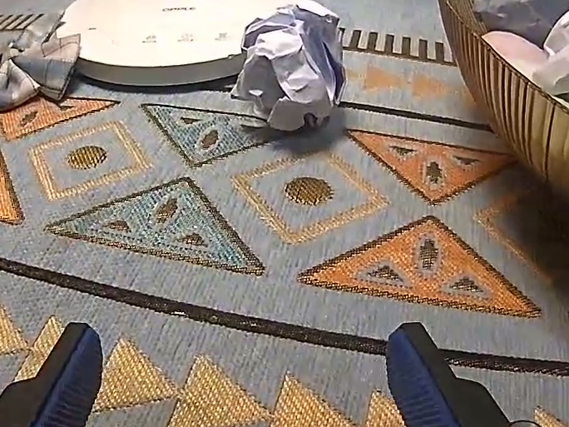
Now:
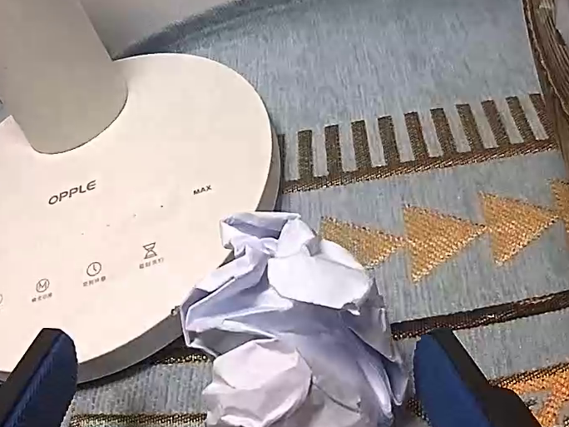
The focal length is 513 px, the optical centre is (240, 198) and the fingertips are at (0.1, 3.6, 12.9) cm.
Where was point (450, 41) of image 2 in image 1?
[430, 13]
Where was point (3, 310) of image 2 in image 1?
[120, 44]
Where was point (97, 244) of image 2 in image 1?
[191, 29]
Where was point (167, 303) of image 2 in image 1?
[227, 52]
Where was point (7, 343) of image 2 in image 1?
[118, 57]
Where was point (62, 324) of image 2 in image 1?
[160, 51]
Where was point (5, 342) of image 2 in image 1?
[117, 56]
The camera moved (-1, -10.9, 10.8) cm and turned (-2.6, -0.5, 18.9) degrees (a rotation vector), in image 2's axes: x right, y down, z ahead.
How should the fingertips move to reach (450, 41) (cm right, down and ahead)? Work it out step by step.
In image 1: (430, 13)
Lens distortion: too large to triangulate
Estimated depth ≈ 20.7 cm
Right of the camera ≈ 9.3 cm
Down from the camera ≈ -7.0 cm
From the fingertips = (right, down, depth) − fingertips = (9.3, -7.0, 20.7) − (0.1, 3.6, 12.9) = (9.2, -10.6, 7.8) cm
Would closing now pinch that exact spot? no
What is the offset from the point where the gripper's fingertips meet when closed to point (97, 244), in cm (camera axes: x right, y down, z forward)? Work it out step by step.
In image 1: (191, 29)
Lens distortion: small
Without the rotation = (191, 29) rotated by (2.6, 0.5, -18.9) degrees = (138, 28)
Disparity in y = 28 − 244 = -216 px
Pixels from centre = 28 − 198 = -170 px
Depth = (focal length × move down − pixels from centre × move ahead) ÷ disparity = (513 × (-10.9) − (-170) × 10.8) ÷ (-216) = (-5591.7 − (-1836)) ÷ (-216) = -3755.7 ÷ (-216) = 17.4 cm
Right of the camera ≈ -5.0 cm
Down from the camera ≈ 1.6 cm
From the fingertips = (right, down, depth) − fingertips = (-5.0, 1.6, 17.4) − (0.1, 3.6, 12.9) = (-5.1, -2.0, 4.5) cm
Would closing now pinch that exact spot? no
